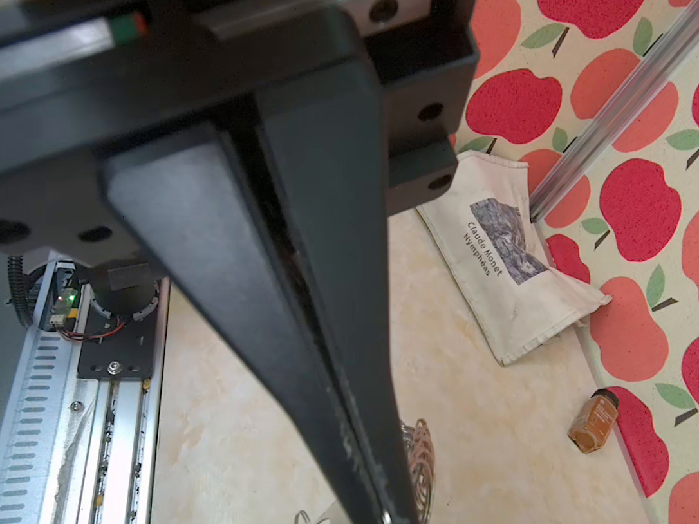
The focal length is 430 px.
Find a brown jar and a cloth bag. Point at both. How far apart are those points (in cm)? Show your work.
Brown jar: at (595, 421), depth ≈ 69.2 cm
Cloth bag: at (526, 300), depth ≈ 71.8 cm
Difference in the image plane ≈ 20.9 cm
Depth difference = 71.8 − 69.2 = 2.6 cm
Straight-line distance = √(difference in the image plane² + depth difference²) = √(20.9² + 2.6²) = 21.1 cm
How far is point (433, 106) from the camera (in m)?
0.103
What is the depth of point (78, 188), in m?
0.071
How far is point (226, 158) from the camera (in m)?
0.067
